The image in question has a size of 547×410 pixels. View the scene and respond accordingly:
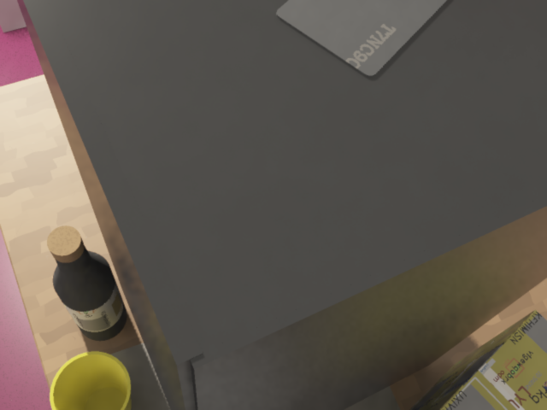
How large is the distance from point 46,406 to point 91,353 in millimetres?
1045

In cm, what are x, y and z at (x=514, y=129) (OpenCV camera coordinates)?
(10.1, -3.2, 26.0)

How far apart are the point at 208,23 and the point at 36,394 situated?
4.949 feet

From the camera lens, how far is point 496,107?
10.41 inches

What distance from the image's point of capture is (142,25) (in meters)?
0.267

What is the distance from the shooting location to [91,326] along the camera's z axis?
0.698 meters

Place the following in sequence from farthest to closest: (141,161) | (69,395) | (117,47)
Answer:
1. (69,395)
2. (117,47)
3. (141,161)

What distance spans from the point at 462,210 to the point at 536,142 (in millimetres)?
50

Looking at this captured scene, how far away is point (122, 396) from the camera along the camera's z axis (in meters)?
0.719

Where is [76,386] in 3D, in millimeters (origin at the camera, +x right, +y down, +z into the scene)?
(-214, 198, 670)

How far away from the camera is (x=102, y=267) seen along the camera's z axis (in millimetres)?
632

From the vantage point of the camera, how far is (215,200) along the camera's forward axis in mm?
231

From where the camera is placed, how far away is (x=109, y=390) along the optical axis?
0.721 meters

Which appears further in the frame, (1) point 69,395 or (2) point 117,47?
(1) point 69,395

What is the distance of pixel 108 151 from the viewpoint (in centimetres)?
23.6

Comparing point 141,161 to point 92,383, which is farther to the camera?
point 92,383

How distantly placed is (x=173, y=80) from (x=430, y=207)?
116mm

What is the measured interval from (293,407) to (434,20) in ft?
0.945

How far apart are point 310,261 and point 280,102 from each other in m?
0.072

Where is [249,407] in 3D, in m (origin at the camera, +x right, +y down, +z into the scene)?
(-0.013, 0.112, 0.340)

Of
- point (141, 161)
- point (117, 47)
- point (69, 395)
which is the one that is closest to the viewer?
point (141, 161)

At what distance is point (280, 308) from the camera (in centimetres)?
21.4
